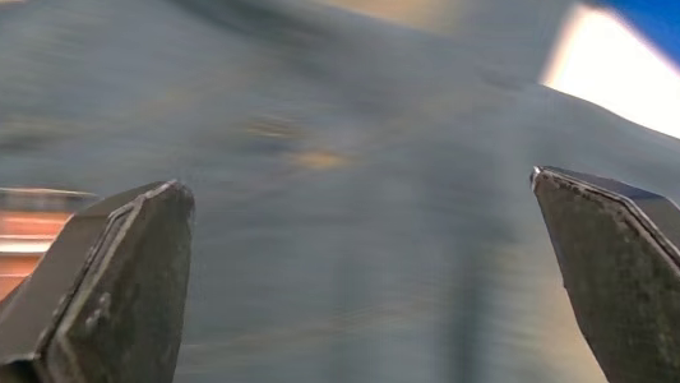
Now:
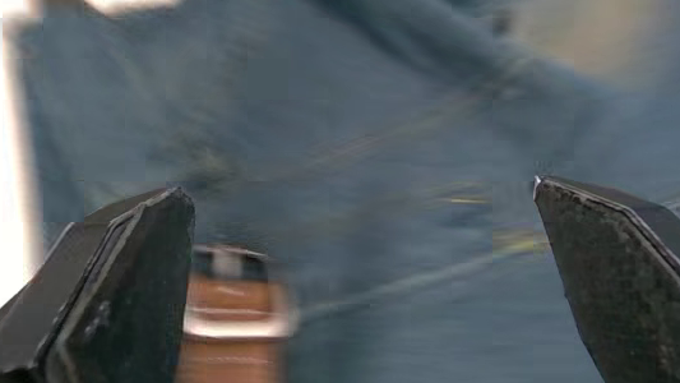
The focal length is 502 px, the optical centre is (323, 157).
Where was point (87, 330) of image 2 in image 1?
on the gripper
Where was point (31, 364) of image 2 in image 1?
on the gripper
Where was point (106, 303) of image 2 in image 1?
on the gripper
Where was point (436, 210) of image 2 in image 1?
[243, 142]
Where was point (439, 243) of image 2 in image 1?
[243, 167]
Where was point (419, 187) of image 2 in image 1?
[228, 125]
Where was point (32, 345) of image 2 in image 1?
on the gripper
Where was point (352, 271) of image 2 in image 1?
hidden
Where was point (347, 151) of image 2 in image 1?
[163, 103]
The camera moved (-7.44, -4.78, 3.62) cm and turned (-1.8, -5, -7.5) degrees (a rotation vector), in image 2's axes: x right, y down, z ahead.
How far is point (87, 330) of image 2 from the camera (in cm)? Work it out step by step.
In image 1: it moves with the camera, so can't triangulate
Depth by eye ≈ 6.0 cm
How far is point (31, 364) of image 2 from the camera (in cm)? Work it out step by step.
In image 1: it moves with the camera, so can't triangulate
Depth by eye ≈ 5.5 cm
